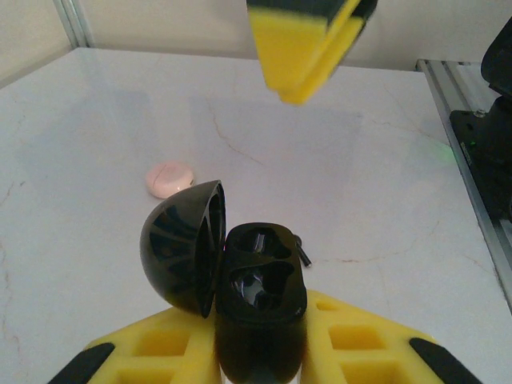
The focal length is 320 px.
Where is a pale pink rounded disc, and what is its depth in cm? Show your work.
Location: (169, 178)
Edges: (147, 188), (190, 167)
Size in pixels = √((190 − 147)² + (188 − 167)²) = 48 px
Physical size ≈ 4.9 cm
Depth = focal length × physical size / size in pixels = 320 × 4.9 / 48 = 32.7 cm
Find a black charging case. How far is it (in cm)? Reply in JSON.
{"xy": [260, 276], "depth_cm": 7.9}
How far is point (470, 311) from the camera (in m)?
0.23
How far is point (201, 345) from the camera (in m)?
0.06
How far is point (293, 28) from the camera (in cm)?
13.3
